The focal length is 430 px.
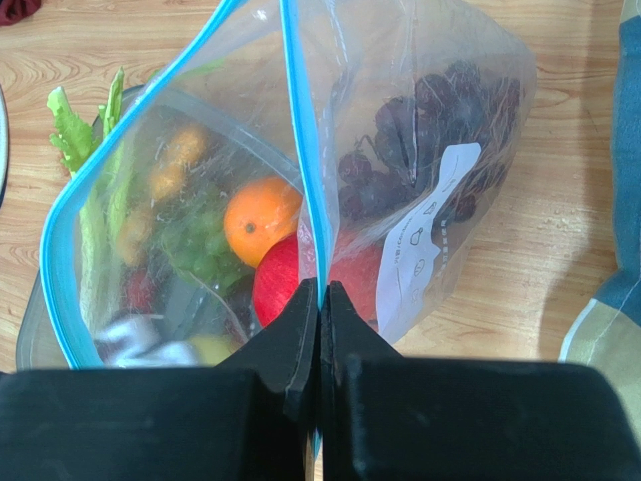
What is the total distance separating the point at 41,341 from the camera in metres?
0.53

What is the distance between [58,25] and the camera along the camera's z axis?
0.46 meters

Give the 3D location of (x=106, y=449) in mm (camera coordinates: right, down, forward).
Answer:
(-15, 15, 31)

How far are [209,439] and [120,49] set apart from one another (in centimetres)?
48.9

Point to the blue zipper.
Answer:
[298, 130]

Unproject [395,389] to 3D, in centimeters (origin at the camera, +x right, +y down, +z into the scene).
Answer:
(0.6, 1.1, 3.3)

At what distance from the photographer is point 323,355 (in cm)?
9.0

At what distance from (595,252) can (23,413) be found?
1.117 ft

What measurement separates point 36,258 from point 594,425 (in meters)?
0.61

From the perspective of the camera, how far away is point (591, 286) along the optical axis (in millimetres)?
301

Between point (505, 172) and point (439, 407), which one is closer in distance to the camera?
point (439, 407)

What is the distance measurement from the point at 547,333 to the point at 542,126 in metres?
0.15

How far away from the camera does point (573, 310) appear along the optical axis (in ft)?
1.01

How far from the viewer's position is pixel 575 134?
0.29m

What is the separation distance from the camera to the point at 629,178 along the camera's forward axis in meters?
0.23

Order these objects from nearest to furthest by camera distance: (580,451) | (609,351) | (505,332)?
(580,451), (609,351), (505,332)

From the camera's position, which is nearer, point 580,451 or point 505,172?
point 580,451

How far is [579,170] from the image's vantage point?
0.967 ft
